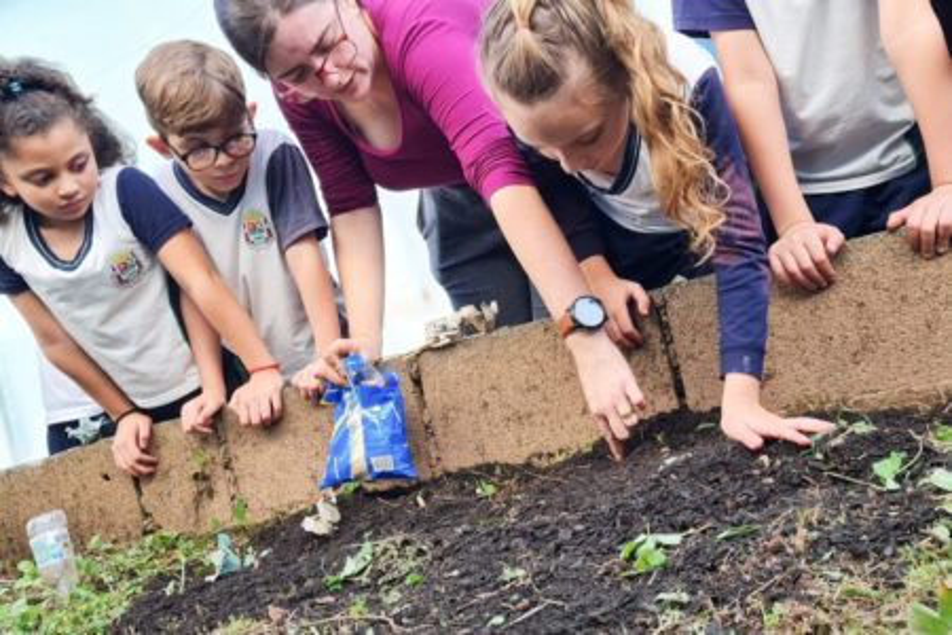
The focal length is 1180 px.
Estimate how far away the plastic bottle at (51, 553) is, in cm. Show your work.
Endpoints: (44, 512), (63, 597)
Real size ≈ 23.9 cm
Size in pixels = √((63 - 44)² + (597 - 512)²) = 87 px
Distance from the camera = focal length · real size / size in pixels = 1180 · 23.9 / 87 = 324.2 cm
